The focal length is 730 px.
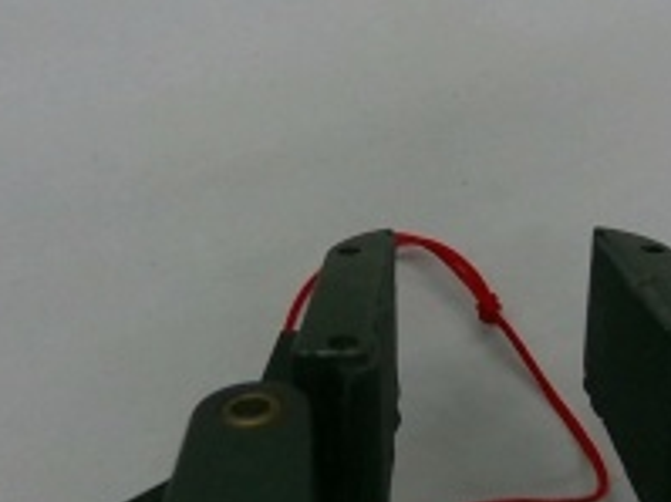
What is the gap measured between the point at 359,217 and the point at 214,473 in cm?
8.8

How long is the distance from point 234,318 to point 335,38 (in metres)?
0.07

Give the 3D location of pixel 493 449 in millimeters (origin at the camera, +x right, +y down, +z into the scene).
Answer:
(27, 34, 122)

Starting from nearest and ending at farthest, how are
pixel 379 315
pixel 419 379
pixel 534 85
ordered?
pixel 379 315 → pixel 419 379 → pixel 534 85

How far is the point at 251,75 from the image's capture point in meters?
0.17

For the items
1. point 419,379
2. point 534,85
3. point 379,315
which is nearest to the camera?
point 379,315

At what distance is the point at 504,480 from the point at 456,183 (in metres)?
0.06

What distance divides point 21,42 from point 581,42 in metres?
0.13

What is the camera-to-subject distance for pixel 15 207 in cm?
15.9

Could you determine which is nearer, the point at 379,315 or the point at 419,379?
the point at 379,315

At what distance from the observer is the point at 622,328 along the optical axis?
8.4 centimetres

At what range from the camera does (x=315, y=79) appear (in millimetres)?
163

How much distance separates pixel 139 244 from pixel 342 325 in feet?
0.27

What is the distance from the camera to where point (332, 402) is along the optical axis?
0.07m

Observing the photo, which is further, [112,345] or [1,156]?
[1,156]

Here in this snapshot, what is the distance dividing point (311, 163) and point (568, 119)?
0.178 feet

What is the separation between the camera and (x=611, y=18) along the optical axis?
0.16 meters

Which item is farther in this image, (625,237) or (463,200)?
(463,200)

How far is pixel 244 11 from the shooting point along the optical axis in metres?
0.18

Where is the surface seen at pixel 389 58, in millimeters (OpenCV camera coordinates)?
(12, -43, 163)

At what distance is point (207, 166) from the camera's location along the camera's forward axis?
6.18 inches

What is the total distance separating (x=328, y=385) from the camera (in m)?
0.07

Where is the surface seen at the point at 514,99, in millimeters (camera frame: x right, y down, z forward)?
(38, -33, 153)
